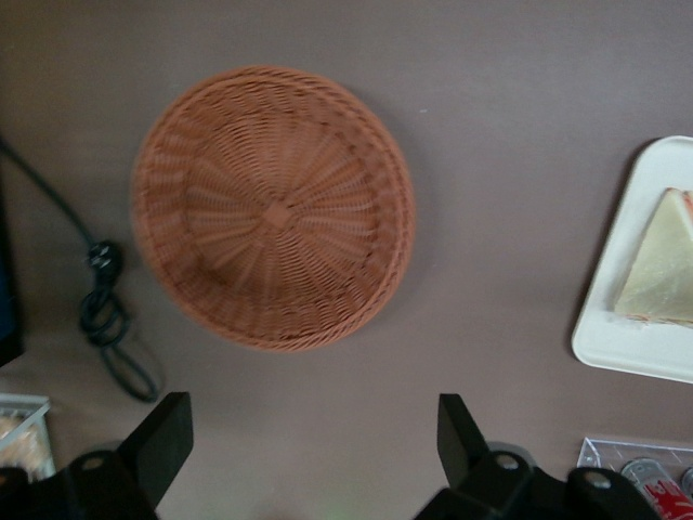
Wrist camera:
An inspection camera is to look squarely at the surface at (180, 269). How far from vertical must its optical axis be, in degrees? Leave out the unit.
58
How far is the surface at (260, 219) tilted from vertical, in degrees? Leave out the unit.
88
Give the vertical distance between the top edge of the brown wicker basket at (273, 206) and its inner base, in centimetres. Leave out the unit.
5
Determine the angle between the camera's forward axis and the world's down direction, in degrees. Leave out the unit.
17
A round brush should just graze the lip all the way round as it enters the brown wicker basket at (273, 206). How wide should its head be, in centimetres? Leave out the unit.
27
